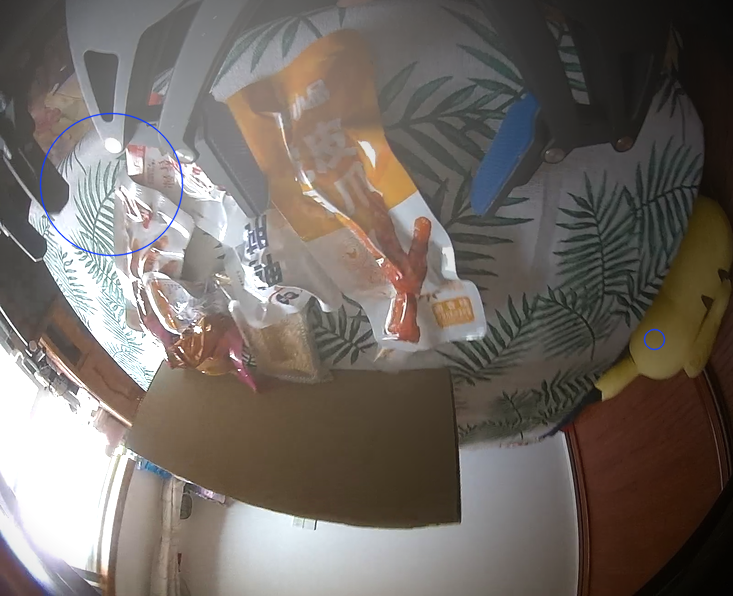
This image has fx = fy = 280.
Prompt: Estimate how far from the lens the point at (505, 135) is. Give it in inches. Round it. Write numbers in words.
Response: three inches

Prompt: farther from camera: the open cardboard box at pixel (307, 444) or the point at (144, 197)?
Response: the open cardboard box at pixel (307, 444)

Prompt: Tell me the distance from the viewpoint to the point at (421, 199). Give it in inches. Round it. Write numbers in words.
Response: five inches

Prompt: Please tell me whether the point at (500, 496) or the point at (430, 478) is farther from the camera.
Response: the point at (500, 496)

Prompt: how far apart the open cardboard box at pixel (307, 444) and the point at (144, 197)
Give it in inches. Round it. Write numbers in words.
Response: eight inches

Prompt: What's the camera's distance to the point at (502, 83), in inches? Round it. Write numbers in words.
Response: three inches

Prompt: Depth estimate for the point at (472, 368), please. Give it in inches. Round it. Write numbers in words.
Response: eight inches

